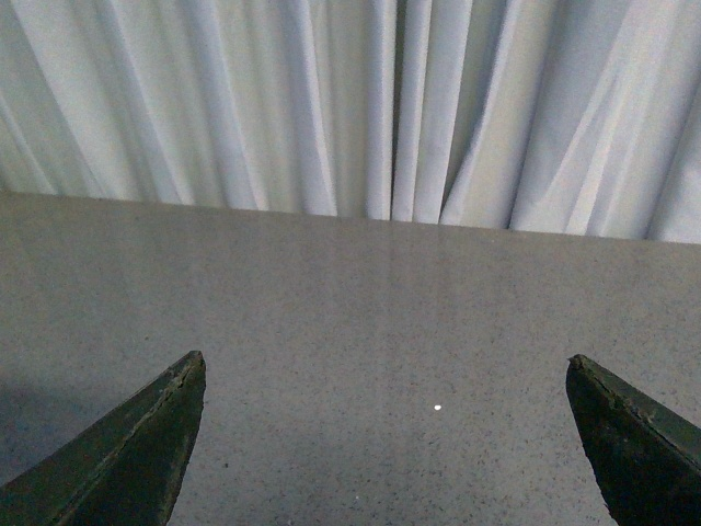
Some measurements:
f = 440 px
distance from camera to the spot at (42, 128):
29.1 inches
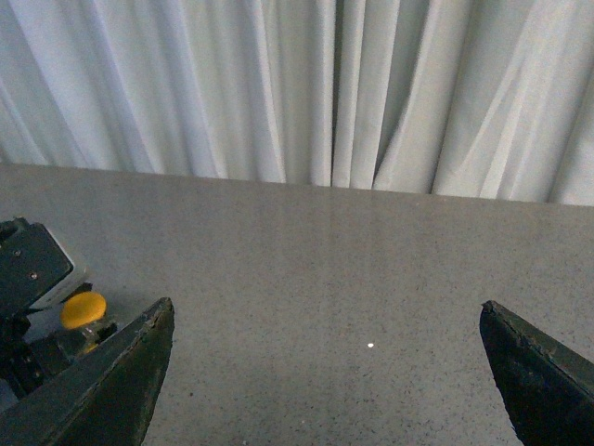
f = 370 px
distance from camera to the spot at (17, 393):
10.6 inches
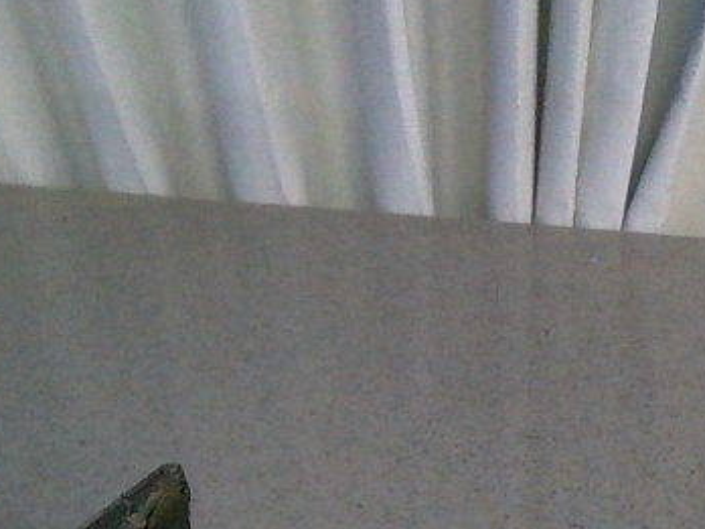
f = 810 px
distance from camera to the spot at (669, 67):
22.1 inches
